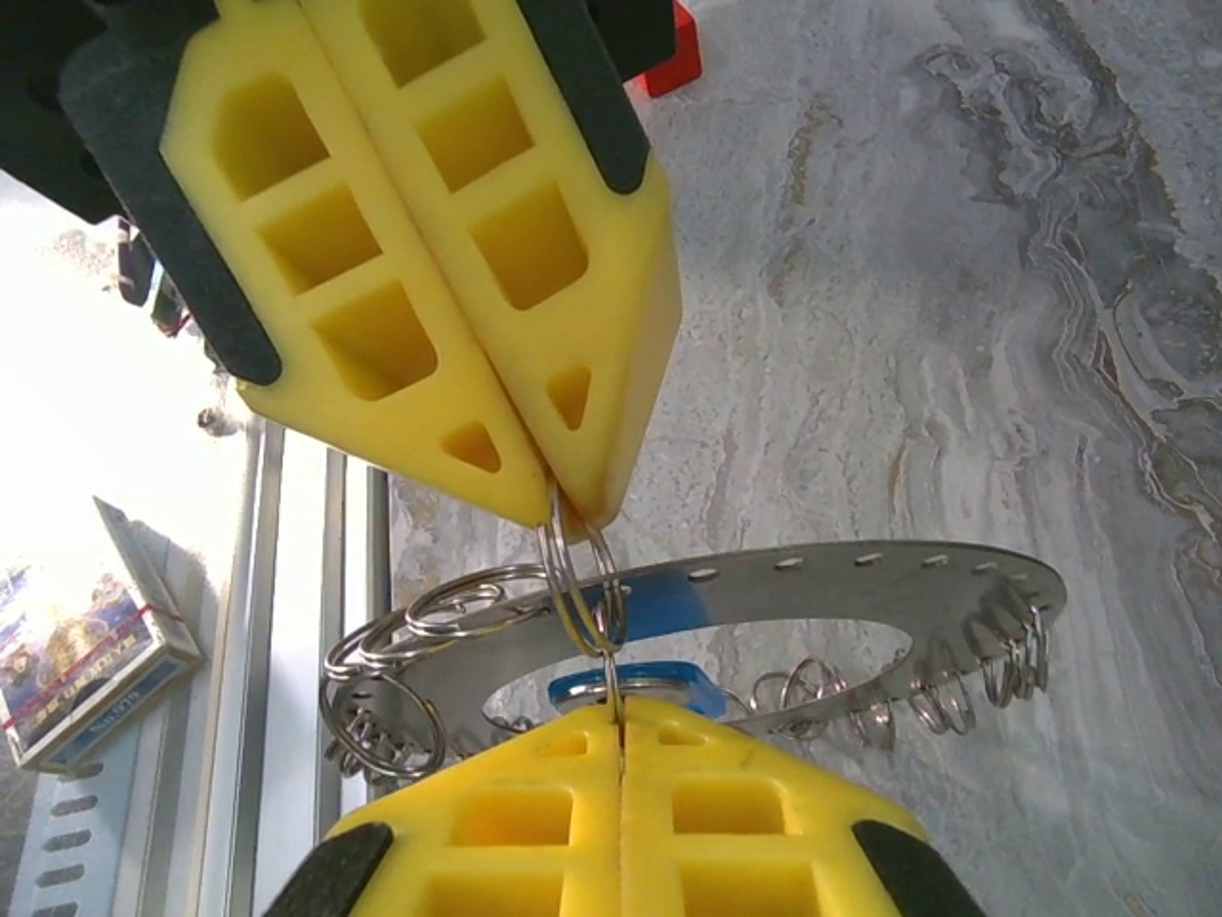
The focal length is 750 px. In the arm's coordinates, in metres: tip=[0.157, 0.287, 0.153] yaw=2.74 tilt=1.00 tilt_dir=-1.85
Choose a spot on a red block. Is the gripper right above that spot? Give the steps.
Red block: pixel (690, 71)
Going straight down, the gripper lands at: (718, 835)
Gap right in the image ~ 0.018 m (measured in the arm's xy plane; from this camera angle, the point appears left of the landing spot)
Gap up in the image ~ 0.333 m
Image right, in the arm's axes = (cos(yaw), sin(yaw)) = (cos(2.74), sin(2.74)) = (-0.920, 0.391)
Image up, in the arm's axes = (-sin(yaw), cos(yaw)) = (-0.391, -0.920)
Move = gap right * image right + gap up * image up = 0.018 * (-0.920, 0.391) + 0.333 * (-0.391, -0.920) = (-0.147, -0.299) m
Goal = tip + move = (0.157, 0.287) + (-0.147, -0.299) = (0.010, -0.012) m
Distance to move = sqrt((-0.147)**2 + (-0.299)**2) = 0.333 m
Lined up (within 0.02 m)? 0.333 >= 0.02, so no
